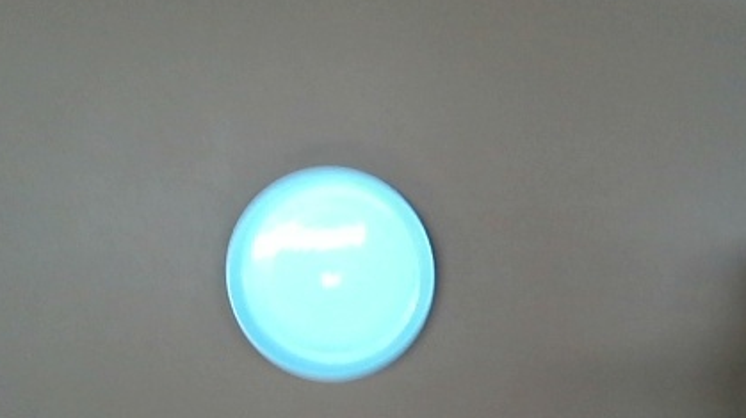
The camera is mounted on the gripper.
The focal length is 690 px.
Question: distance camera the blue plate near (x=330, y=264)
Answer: 24.6 in

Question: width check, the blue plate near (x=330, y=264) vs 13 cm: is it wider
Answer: yes

